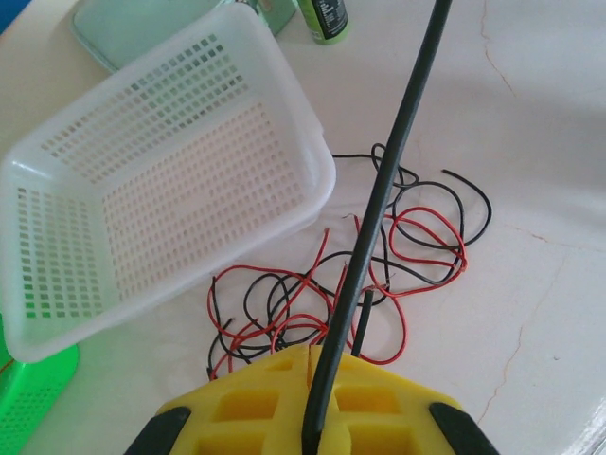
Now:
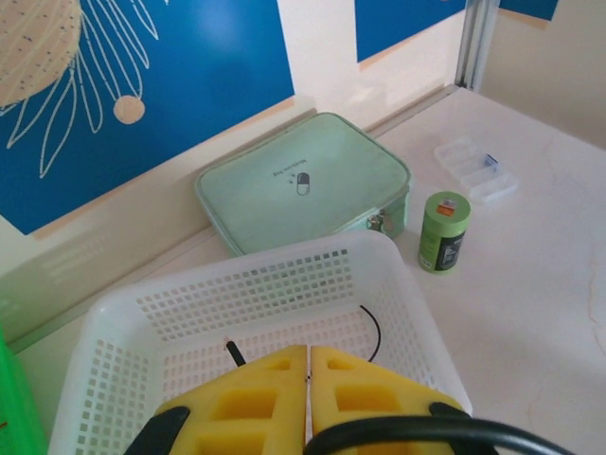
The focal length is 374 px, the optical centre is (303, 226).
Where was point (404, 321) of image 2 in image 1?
[273, 82]
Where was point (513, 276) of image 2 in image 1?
[407, 20]
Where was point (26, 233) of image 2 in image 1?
out of view
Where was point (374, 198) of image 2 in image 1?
out of view
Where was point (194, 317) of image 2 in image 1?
[107, 151]
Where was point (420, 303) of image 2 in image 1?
[277, 55]
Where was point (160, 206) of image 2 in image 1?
[51, 63]
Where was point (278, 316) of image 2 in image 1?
[185, 130]
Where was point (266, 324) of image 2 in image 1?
[178, 142]
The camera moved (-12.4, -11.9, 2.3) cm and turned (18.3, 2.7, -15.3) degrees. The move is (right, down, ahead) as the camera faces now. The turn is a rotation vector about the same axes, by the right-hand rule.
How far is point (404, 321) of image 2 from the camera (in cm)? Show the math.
Match in image 1: (273, 82)
Lens distortion: small
With the camera's turn undone = (273, 82) rotated by (-18.3, -2.7, 15.3) degrees = (279, 202)
Disparity in x = 279 - 404 = -125 px
Pixels from centre = 279 - 303 = -24 px
Depth = (focal length * move right - pixels from centre * move ahead) / disparity = (374 * (-12.4) - (-24) * 2.3) / (-125) = (-4637.6 - (-55.2)) / (-125) = -4582.4 / (-125) = 36.7 cm
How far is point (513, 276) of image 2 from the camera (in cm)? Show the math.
Match in image 1: (407, 20)
Lens distortion: small
With the camera's turn undone = (407, 20) rotated by (-18.3, -2.7, 15.3) degrees = (409, 184)
Disparity in x = 409 - 513 = -104 px
Pixels from centre = 409 - 303 = 106 px
Depth = (focal length * move right - pixels from centre * move ahead) / disparity = (374 * (-12.4) - 106 * 2.3) / (-104) = (-4637.6 - 243.8) / (-104) = -4881.4 / (-104) = 46.9 cm
